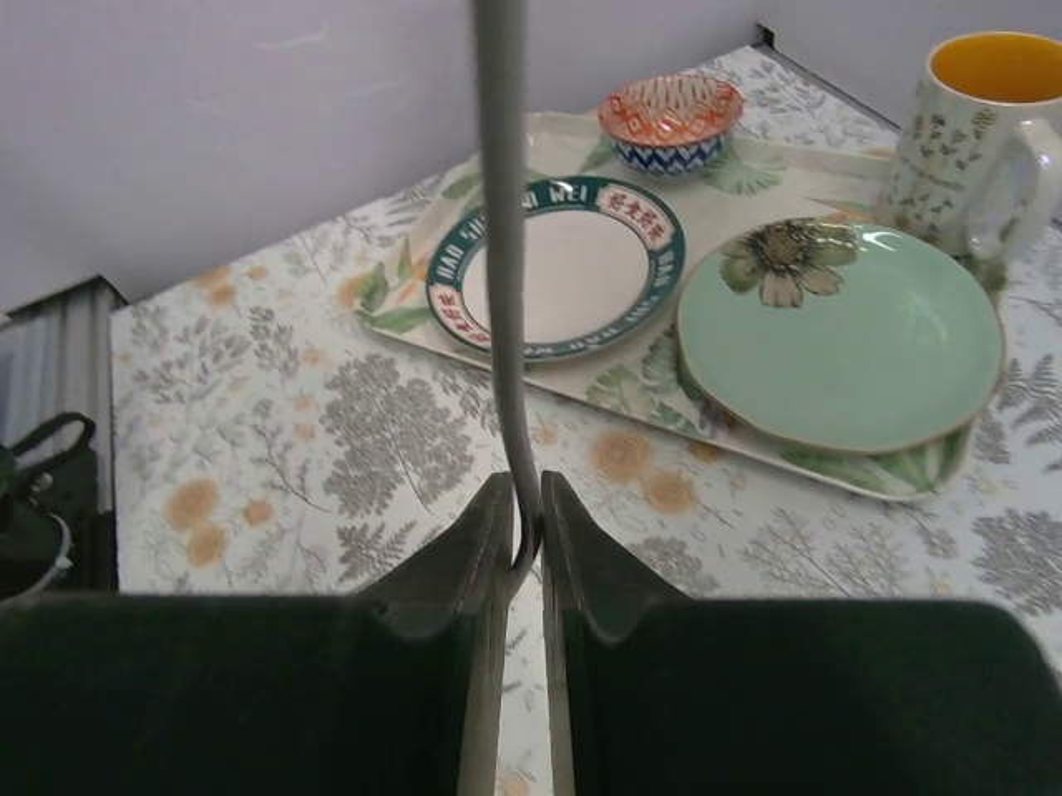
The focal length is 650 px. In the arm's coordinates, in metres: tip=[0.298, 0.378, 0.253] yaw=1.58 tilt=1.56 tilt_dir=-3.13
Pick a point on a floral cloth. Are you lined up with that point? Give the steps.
Floral cloth: pixel (296, 448)
Going straight down, the gripper lands at: (617, 733)
Offset right in the image ≈ -0.217 m
Offset up in the image ≈ 0.196 m
Image right, in the arm's axes = (cos(yaw), sin(yaw)) = (cos(1.58), sin(1.58)) = (-0.009, 1.000)
Image up, in the arm's axes = (-sin(yaw), cos(yaw)) = (-1.000, -0.009)
Move = offset right * image right + offset up * image up = -0.217 * (-0.009, 1.000) + 0.196 * (-1.000, -0.009) = (-0.194, -0.219) m
New position = tip + move = (0.298, 0.378) + (-0.194, -0.219) = (0.104, 0.159) m
Distance to move = sqrt((-0.194)^2 + (-0.219)^2) = 0.293 m
Lined up (within 0.02 m)? 0.293 >= 0.02, so no
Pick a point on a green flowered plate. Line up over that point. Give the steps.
Green flowered plate: pixel (847, 339)
Going straight down, the gripper lands at: (617, 733)
Offset right in the image ≈ 0.171 m
Offset up in the image ≈ 0.225 m
Image right, in the arm's axes = (cos(yaw), sin(yaw)) = (cos(1.58), sin(1.58)) = (-0.009, 1.000)
Image up, in the arm's axes = (-sin(yaw), cos(yaw)) = (-1.000, -0.009)
Move = offset right * image right + offset up * image up = 0.171 * (-0.009, 1.000) + 0.225 * (-1.000, -0.009) = (-0.227, 0.169) m
New position = tip + move = (0.298, 0.378) + (-0.227, 0.169) = (0.071, 0.547) m
Distance to move = sqrt((-0.227)^2 + 0.169^2) = 0.283 m
Lined up already (within 0.02 m)? 0.283 >= 0.02, so no
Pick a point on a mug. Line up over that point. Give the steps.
Mug: pixel (974, 173)
Going straight down, the gripper lands at: (617, 733)
Offset right in the image ≈ 0.257 m
Offset up in the image ≈ 0.292 m
Image right, in the arm's axes = (cos(yaw), sin(yaw)) = (cos(1.58), sin(1.58)) = (-0.009, 1.000)
Image up, in the arm's axes = (-sin(yaw), cos(yaw)) = (-1.000, -0.009)
Move = offset right * image right + offset up * image up = 0.257 * (-0.009, 1.000) + 0.292 * (-1.000, -0.009) = (-0.294, 0.254) m
New position = tip + move = (0.298, 0.378) + (-0.294, 0.254) = (0.004, 0.632) m
Distance to move = sqrt((-0.294)^2 + 0.254^2) = 0.389 m
Lined up already (within 0.02 m)? 0.389 >= 0.02, so no
